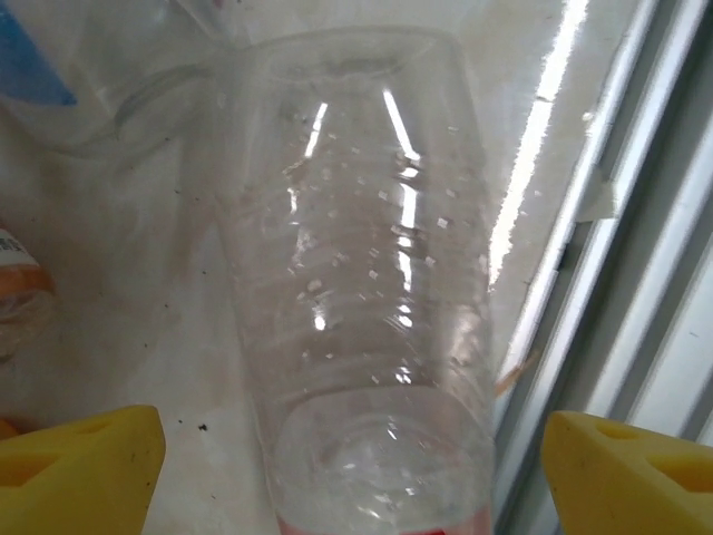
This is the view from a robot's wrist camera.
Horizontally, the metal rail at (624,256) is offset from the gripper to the right.
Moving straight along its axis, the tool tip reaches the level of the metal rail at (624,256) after 67 millimetres.
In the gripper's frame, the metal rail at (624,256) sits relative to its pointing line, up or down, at 11 millimetres up.
